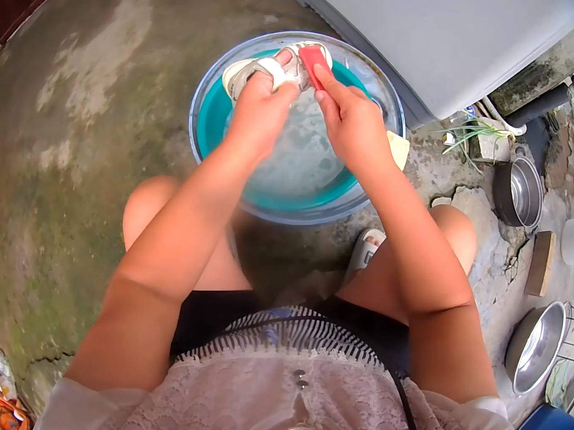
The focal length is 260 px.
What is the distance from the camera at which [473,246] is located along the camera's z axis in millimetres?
338

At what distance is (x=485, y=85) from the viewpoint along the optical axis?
579mm

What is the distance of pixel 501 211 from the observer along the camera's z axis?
2.708ft

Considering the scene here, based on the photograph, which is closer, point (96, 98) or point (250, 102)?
point (250, 102)

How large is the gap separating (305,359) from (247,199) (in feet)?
1.201

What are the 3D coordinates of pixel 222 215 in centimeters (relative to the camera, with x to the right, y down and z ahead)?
(-7.8, 0.1, 30.5)

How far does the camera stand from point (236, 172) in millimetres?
288

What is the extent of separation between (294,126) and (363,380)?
0.489 metres

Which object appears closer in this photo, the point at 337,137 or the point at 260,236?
the point at 337,137

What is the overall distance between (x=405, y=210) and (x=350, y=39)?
0.762 meters

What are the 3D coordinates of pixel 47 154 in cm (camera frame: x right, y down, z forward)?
(-114.2, -29.0, 80.4)

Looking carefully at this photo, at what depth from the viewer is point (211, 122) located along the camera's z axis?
463 millimetres

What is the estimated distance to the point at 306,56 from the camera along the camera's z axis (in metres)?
0.300

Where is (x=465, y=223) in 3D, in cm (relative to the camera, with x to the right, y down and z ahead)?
(28.3, 1.5, 33.5)

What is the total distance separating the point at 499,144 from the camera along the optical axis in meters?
0.786

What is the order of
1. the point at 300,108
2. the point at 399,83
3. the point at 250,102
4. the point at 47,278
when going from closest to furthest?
the point at 250,102, the point at 300,108, the point at 399,83, the point at 47,278

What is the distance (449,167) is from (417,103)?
32.3cm

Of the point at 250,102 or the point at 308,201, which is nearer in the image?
the point at 250,102

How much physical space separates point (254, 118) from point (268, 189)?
0.269 metres

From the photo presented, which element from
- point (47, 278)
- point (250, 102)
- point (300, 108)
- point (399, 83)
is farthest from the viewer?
point (47, 278)

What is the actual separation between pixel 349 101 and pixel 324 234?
1.880ft

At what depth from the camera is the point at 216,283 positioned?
38.8 cm

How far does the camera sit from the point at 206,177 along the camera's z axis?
0.918 ft
